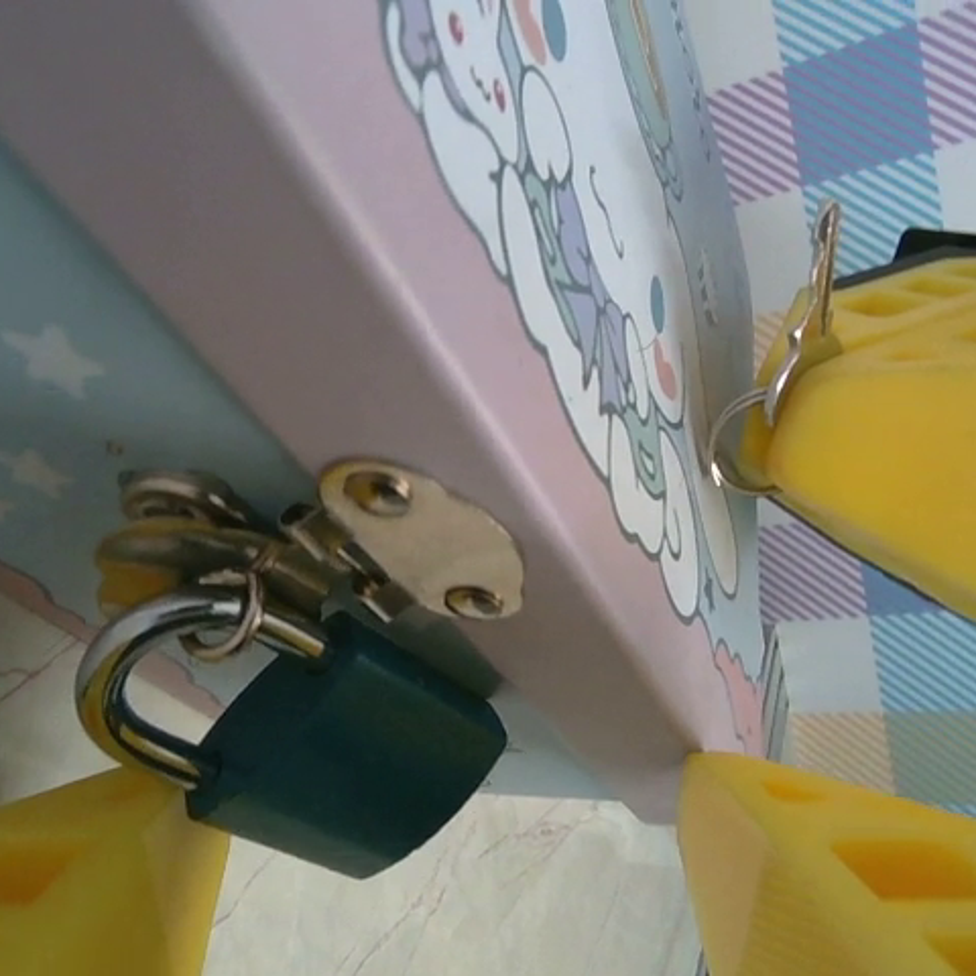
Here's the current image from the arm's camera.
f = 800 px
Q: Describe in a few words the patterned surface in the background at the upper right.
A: A checked, multicoloured pastel surface
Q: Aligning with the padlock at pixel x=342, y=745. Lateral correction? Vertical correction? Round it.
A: left by 1 cm, then up by 2 cm
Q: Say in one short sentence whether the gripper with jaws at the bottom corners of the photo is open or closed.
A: The gripper is open, with its jaws spread wide apart.
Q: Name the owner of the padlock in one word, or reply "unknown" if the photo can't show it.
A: Unknown
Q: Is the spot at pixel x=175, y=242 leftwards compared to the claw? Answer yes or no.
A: yes
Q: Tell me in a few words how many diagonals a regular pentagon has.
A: It has five diagonals
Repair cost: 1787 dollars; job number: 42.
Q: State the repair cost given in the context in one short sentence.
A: The repair cost is 1787 dollars.
